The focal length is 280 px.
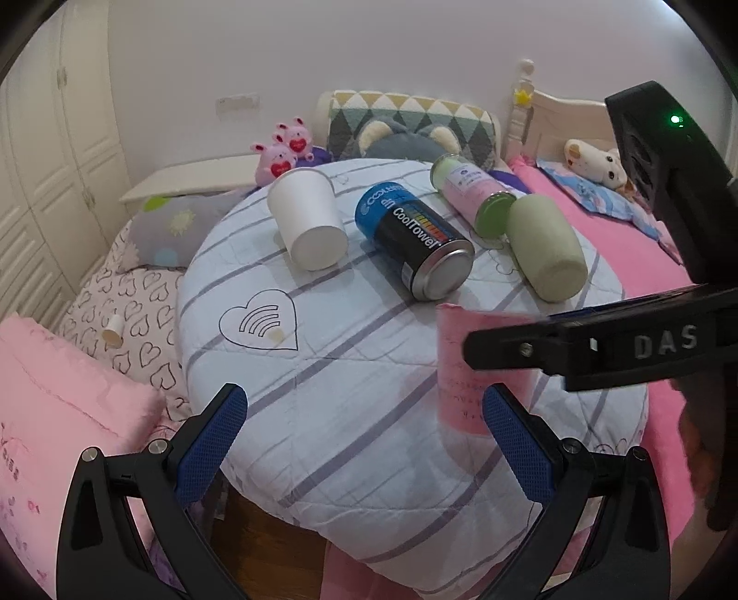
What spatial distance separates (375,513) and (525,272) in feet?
0.820

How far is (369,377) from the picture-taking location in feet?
0.603

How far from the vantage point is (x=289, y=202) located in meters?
0.240

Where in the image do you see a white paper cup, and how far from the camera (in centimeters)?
(309, 222), 22.4 centimeters

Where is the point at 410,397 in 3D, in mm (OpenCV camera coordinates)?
(31, 61, 174)

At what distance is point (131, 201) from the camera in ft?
3.318

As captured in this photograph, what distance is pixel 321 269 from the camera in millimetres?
257

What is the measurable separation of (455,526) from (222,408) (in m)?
0.140

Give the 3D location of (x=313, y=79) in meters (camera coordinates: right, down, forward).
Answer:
(-0.219, -0.988, 0.955)

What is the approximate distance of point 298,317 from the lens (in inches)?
8.50

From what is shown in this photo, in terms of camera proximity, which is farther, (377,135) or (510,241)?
(377,135)

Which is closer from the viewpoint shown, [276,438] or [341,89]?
[276,438]

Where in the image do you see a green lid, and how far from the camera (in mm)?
(496, 215), 288 mm

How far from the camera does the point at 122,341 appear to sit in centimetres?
66.1

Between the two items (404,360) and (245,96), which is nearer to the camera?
(404,360)

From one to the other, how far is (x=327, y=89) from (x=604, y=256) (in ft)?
4.099

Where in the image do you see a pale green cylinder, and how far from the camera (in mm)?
(544, 245), 223 mm

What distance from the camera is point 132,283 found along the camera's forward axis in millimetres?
832

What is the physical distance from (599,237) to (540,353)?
0.934 meters

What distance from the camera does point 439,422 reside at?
16.2cm
